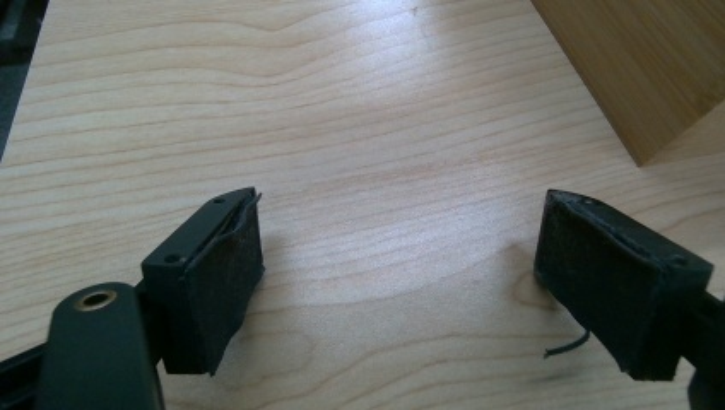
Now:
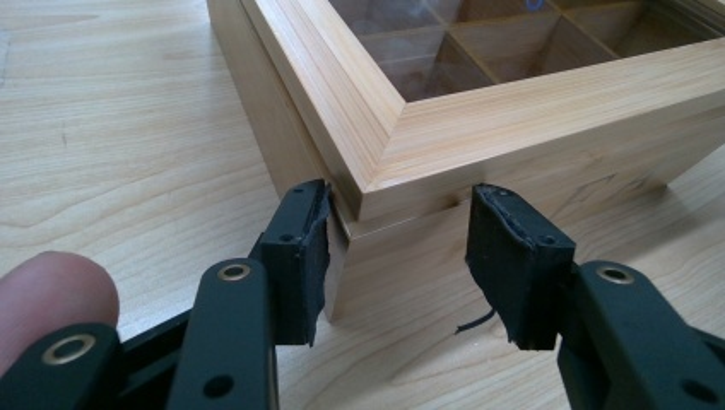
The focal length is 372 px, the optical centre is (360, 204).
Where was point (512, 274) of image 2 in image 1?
on the gripper
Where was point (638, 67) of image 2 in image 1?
out of view
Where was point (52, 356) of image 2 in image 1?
on the gripper
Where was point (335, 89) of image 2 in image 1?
out of view
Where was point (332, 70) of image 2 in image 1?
out of view
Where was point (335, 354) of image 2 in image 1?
[651, 205]
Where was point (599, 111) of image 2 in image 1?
out of view
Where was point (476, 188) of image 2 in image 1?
on the gripper
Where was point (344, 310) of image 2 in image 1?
[679, 144]
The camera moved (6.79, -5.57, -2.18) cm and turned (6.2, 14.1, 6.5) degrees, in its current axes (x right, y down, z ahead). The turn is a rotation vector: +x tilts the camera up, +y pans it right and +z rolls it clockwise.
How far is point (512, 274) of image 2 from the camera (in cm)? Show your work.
Same point in image 1: it moves with the camera, so can't triangulate
Depth ≈ 7.4 cm
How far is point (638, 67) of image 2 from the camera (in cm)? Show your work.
Same point in image 1: out of view, so can't triangulate
Depth ≈ 12.2 cm
